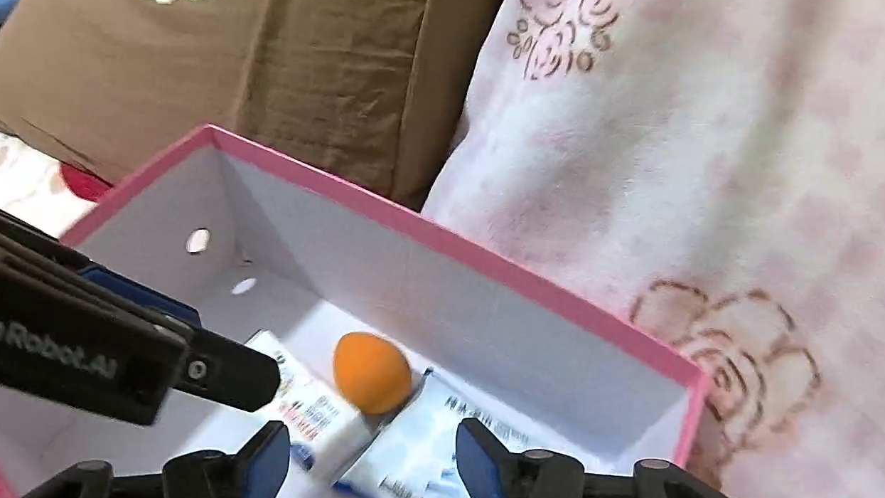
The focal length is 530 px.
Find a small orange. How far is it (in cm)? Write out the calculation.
Location: (370, 367)
Endpoints: (372, 334), (372, 414)
Size in pixels = 414 − 334 = 80 px
Real size ≈ 4.2 cm
Depth = focal length × real size ÷ size in pixels = 530 × 4.2 ÷ 80 = 27.8 cm
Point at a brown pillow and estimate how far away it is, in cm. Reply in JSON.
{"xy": [338, 49], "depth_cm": 26.6}
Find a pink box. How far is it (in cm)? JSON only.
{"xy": [335, 261], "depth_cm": 29.8}
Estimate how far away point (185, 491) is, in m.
0.080
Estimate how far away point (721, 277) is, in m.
0.186
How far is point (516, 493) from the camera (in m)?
0.093
